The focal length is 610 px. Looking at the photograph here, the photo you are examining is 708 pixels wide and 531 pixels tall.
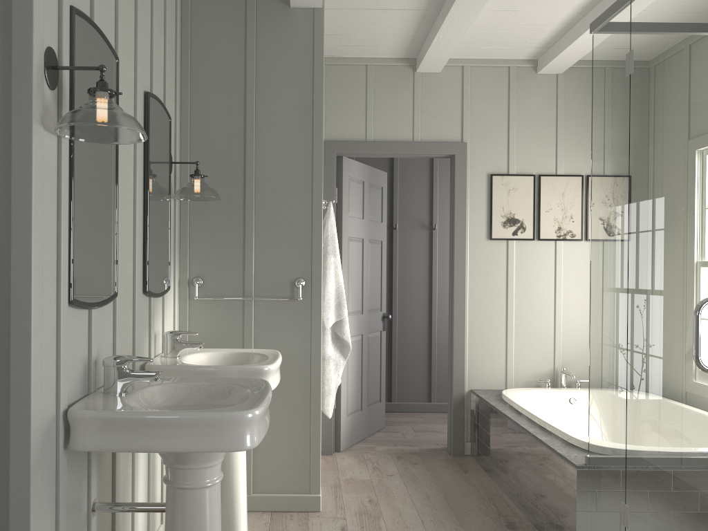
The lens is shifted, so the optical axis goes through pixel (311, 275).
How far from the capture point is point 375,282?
485cm

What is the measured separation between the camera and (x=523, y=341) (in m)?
4.30

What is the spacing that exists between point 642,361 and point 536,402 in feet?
6.41

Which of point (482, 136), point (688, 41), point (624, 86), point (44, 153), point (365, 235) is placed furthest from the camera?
point (365, 235)

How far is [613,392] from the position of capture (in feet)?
7.91

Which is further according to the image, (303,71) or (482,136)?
(482,136)

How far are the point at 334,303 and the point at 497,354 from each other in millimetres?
1562

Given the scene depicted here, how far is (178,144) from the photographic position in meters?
3.12

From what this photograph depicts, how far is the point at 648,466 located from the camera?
2.17m

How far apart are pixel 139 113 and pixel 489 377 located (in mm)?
3030

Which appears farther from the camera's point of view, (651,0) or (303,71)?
(303,71)

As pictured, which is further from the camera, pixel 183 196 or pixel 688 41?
pixel 183 196

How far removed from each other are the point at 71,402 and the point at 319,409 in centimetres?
171

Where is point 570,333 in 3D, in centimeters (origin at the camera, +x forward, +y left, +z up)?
(430, -182, -41)

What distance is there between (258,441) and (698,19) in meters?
1.87

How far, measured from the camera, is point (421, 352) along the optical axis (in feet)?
18.4

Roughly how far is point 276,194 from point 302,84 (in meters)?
0.61

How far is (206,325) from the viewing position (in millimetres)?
3261

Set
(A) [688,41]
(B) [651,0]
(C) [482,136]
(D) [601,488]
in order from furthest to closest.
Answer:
(C) [482,136]
(D) [601,488]
(B) [651,0]
(A) [688,41]

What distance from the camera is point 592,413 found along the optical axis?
8.48ft

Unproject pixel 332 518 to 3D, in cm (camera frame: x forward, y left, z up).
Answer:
(318, -11, -127)

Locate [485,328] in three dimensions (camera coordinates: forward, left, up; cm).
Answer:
(430, -122, -37)

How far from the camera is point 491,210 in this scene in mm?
4275
